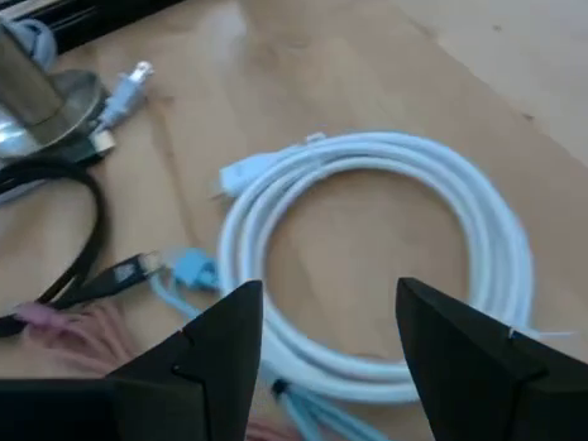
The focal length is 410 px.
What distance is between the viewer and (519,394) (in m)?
0.058

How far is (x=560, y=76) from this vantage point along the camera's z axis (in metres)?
0.231

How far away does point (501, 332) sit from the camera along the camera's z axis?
2.86 inches

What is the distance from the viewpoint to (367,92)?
26.0 centimetres

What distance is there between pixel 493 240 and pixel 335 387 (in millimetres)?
88

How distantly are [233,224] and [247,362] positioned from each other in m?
0.124

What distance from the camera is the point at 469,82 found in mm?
244

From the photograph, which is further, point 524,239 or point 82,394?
point 524,239

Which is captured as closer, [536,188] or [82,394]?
[82,394]

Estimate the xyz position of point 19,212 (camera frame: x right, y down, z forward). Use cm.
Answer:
(-18.5, -0.5, 27.1)

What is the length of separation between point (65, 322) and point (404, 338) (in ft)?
0.566

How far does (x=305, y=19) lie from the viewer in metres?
0.330

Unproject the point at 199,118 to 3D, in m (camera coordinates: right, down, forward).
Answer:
(-0.066, -0.072, 0.285)

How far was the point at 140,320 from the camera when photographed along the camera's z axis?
7.89 inches

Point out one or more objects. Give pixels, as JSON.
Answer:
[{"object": "coiled white cable", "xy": [388, 249]}]

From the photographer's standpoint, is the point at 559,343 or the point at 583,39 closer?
the point at 559,343

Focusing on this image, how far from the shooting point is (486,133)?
0.718 ft

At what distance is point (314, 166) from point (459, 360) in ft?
0.497
